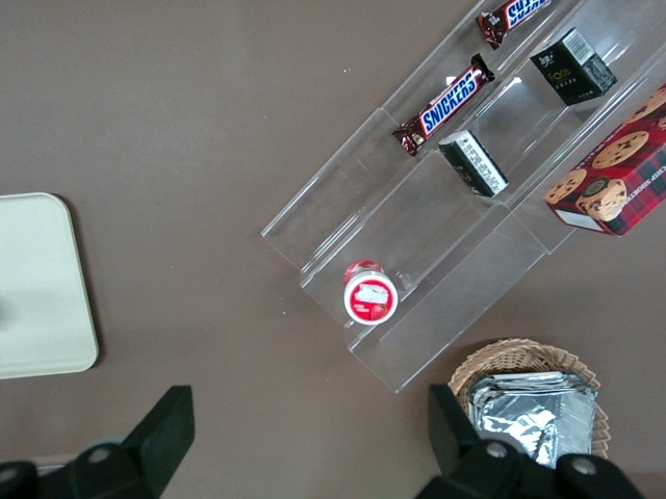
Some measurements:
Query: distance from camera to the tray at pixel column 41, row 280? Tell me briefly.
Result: Somewhere near 22.5 in.
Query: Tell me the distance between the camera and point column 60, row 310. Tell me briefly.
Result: 22.9 in from the camera.
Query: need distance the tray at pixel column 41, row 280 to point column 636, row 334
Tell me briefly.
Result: ~34.9 in
